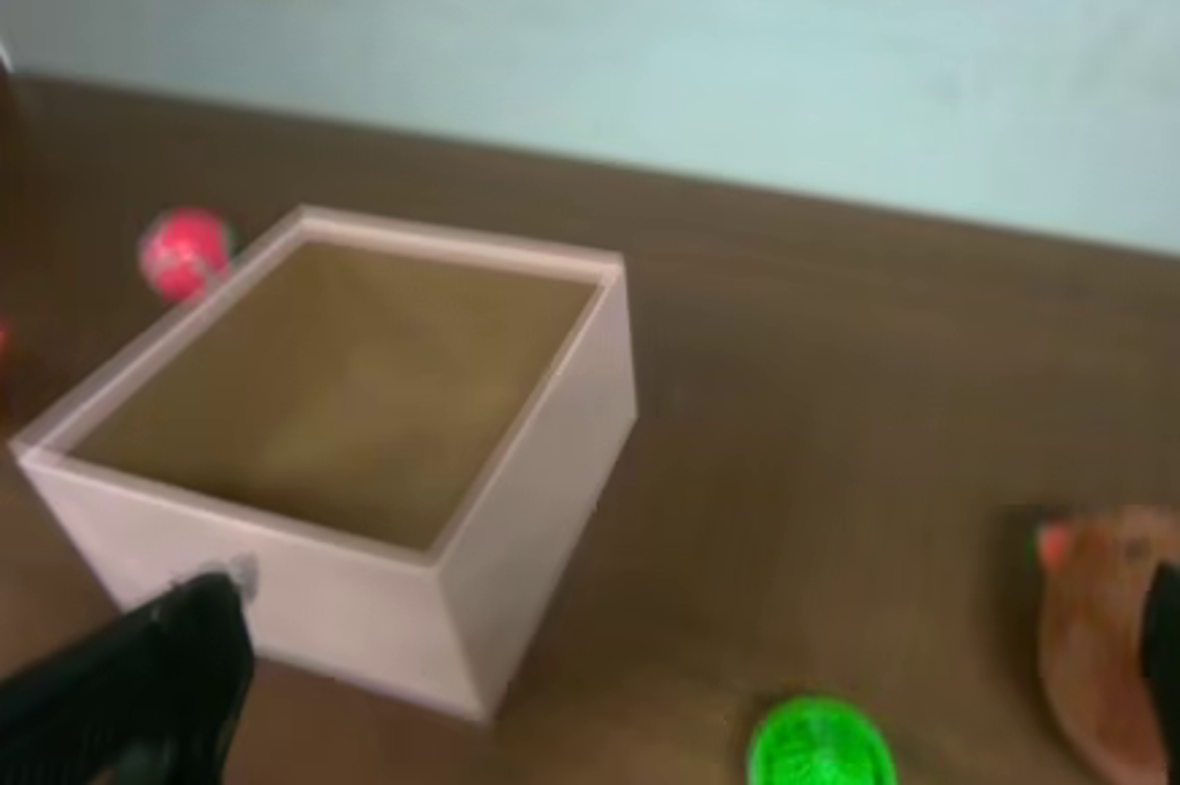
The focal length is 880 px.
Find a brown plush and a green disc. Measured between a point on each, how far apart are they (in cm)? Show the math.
Brown plush: at (1103, 551), depth ~ 33.5 cm
Green disc: at (816, 743), depth ~ 31.9 cm
Difference in the image plane ~ 13.0 cm
Depth difference = 33.5 - 31.9 = 1.6 cm
Straight-line distance = sqrt(difference in the image plane**2 + depth difference**2) = sqrt(13.0**2 + 1.6**2) = 13.1 cm
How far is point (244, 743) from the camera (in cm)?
35.2
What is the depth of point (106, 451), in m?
0.370
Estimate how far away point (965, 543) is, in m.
0.417
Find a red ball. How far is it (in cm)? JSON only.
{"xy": [184, 244], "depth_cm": 56.6}
